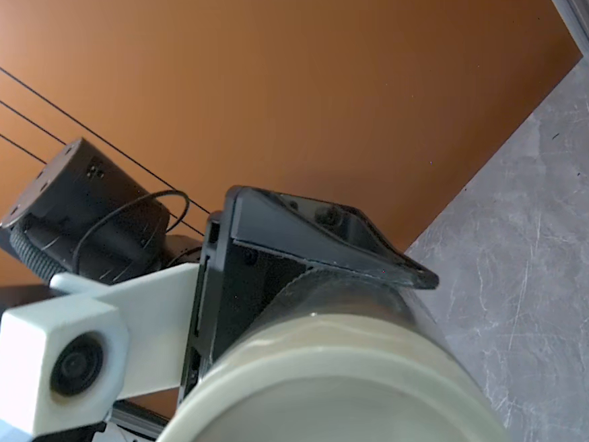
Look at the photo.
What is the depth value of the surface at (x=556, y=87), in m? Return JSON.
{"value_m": 0.706}
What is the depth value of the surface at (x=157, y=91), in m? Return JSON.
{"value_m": 0.649}
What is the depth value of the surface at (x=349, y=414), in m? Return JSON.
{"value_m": 0.079}
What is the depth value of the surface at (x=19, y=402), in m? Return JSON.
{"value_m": 0.140}
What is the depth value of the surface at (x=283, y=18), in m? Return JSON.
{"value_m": 0.638}
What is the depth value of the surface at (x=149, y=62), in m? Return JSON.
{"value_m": 0.632}
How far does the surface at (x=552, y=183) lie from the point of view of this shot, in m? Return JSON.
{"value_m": 0.616}
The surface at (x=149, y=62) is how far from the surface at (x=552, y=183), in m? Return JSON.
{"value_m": 0.581}
